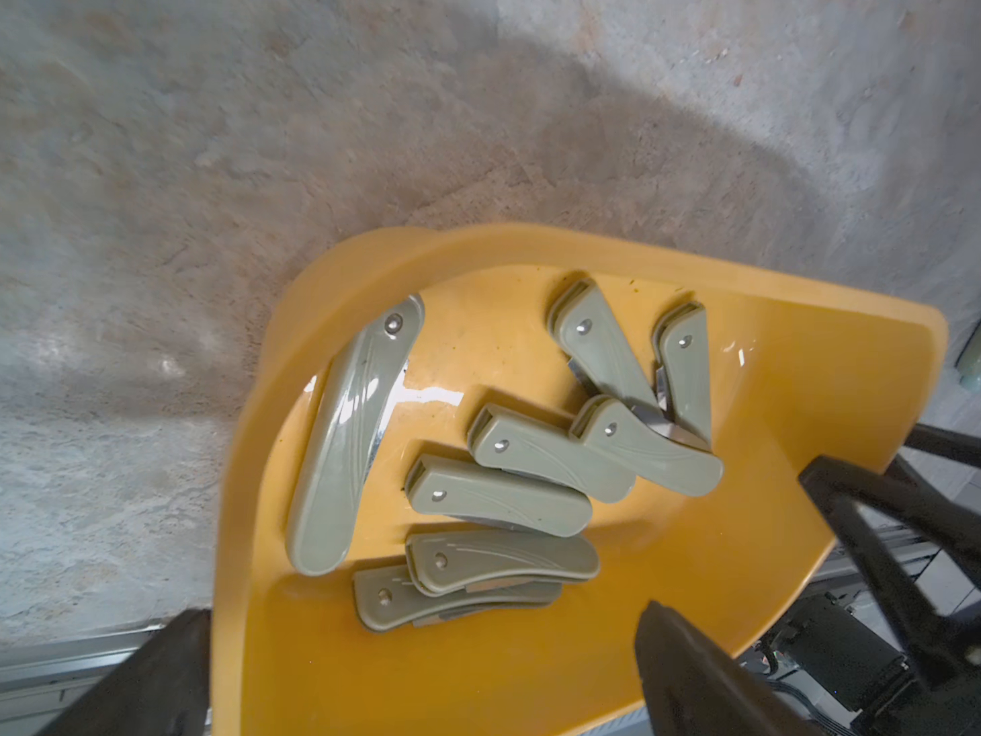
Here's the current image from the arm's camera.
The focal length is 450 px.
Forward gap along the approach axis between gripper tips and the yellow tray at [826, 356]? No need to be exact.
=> Around 10 cm forward.
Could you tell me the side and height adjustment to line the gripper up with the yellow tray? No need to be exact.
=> About 16 cm right and 1 cm up.
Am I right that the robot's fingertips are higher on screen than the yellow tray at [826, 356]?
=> No.
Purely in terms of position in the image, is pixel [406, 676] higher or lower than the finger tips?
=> Pixel [406, 676] is lower in the image.
